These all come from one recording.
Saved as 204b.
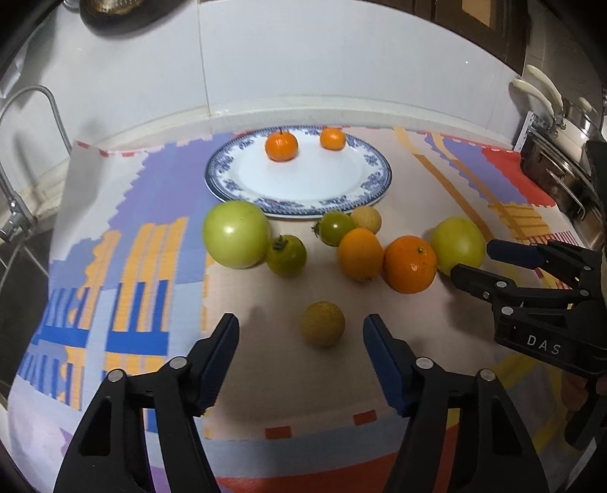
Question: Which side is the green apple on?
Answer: right

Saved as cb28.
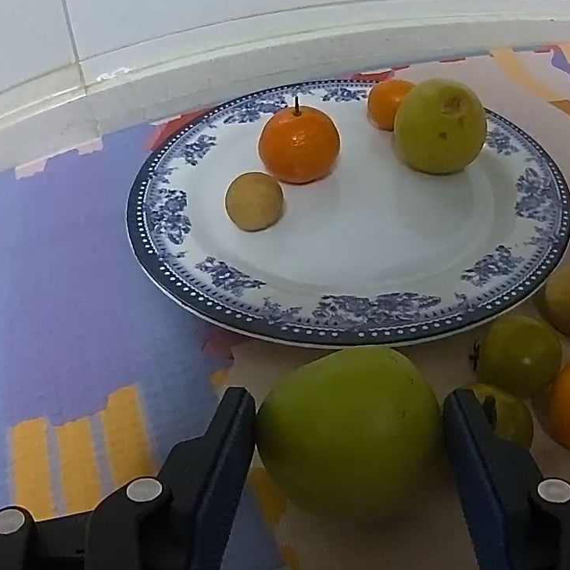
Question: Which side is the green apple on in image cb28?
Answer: right

